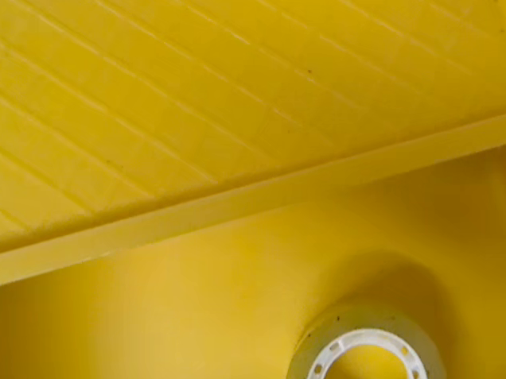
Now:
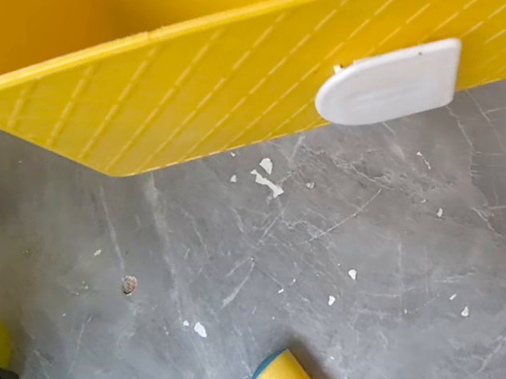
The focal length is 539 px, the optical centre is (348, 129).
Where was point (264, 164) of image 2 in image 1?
out of view
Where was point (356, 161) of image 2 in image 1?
hidden
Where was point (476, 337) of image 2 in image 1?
out of view
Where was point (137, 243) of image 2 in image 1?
out of view
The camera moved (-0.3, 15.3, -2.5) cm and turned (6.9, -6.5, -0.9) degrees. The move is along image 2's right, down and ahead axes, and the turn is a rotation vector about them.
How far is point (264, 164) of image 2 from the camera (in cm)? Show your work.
Match in image 1: out of view, so can't triangulate
Depth ≈ 32.8 cm
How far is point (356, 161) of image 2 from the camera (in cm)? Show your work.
Match in image 1: hidden, so can't triangulate
Depth ≈ 32.3 cm
